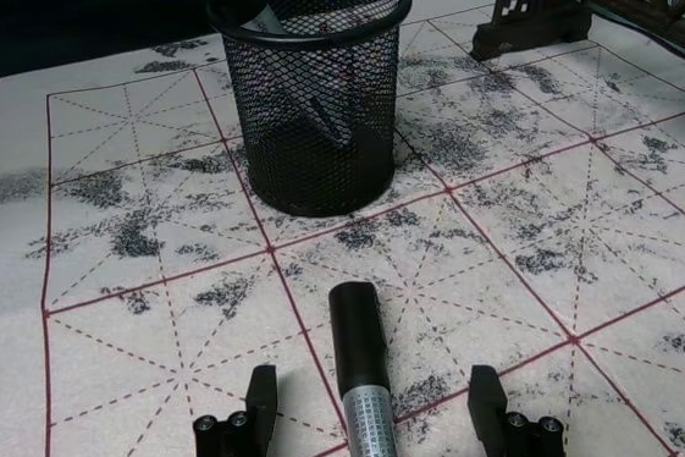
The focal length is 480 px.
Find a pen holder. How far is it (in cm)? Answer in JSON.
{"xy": [314, 87], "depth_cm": 20.2}
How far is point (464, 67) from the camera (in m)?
0.360
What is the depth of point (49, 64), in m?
0.379
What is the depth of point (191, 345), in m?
0.202
